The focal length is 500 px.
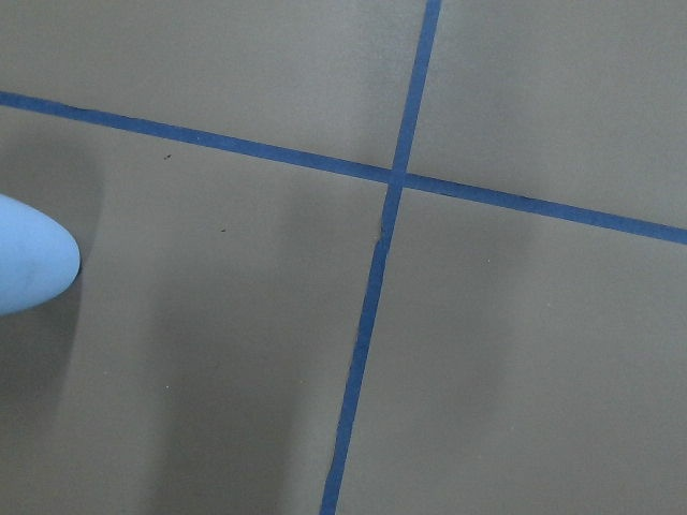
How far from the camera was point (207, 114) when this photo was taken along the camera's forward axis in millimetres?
349

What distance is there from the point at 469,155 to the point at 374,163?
0.07 metres

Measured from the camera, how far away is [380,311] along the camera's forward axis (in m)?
0.34

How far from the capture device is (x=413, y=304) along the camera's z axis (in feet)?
1.11

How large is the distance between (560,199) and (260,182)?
0.21m

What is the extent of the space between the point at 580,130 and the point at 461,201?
3.83 inches

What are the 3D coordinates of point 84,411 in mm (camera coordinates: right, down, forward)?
(-177, 106, 337)

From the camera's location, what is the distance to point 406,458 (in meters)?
0.33

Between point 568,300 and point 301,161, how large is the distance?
0.21m

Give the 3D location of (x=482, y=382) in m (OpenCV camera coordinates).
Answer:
(0.093, 0.086, 0.336)

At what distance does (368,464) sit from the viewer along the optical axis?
33.3 centimetres

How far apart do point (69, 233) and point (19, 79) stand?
0.12 meters

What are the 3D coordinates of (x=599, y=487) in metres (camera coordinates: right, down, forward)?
(0.170, 0.155, 0.331)

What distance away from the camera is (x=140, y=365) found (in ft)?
1.11

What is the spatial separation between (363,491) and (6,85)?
377 mm

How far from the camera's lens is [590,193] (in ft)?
1.13

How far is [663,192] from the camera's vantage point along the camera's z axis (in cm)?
34.3

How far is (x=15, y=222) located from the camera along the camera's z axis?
0.27m
